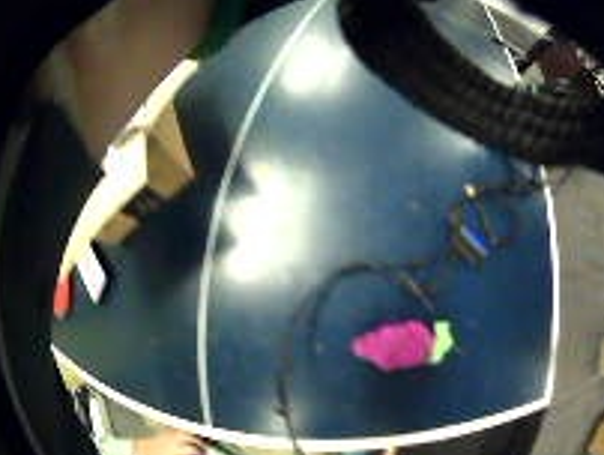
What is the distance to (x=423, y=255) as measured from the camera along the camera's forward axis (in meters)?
0.344

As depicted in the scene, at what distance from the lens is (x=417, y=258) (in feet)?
1.127

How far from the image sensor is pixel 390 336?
0.277 metres

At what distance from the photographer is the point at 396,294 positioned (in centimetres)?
33.1
